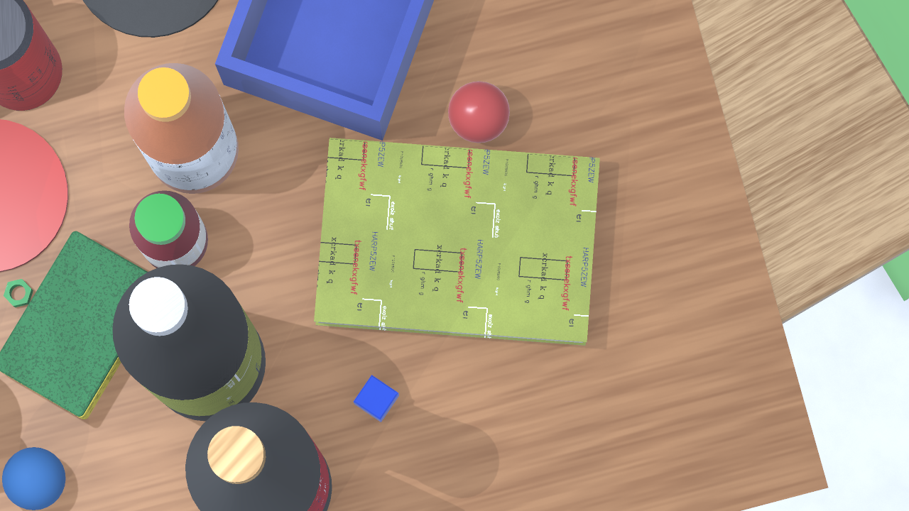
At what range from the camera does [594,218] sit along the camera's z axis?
179.8cm

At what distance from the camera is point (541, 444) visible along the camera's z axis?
1.798 metres

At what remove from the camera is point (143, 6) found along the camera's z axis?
6.019 feet

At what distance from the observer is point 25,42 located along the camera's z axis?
5.578 ft

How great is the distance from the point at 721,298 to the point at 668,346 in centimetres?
4.6

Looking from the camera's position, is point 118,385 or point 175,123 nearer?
point 175,123

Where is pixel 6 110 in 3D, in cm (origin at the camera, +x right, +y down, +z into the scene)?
(-29.2, -9.5, 182.9)

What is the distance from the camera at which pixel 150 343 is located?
1572mm

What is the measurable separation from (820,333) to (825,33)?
664 mm

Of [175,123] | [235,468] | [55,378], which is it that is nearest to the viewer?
[235,468]

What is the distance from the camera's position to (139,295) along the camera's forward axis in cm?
150.8

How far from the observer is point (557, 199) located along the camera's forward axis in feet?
5.904

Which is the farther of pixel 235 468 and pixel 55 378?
pixel 55 378

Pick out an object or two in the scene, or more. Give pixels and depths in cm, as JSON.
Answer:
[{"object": "bottle", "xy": [256, 463], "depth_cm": 149.6}]

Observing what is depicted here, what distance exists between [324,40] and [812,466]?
1.376 ft

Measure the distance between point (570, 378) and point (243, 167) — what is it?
253 mm

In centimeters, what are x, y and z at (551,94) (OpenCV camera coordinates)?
(6.3, -10.5, 183.0)

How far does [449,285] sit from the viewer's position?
70.54 inches
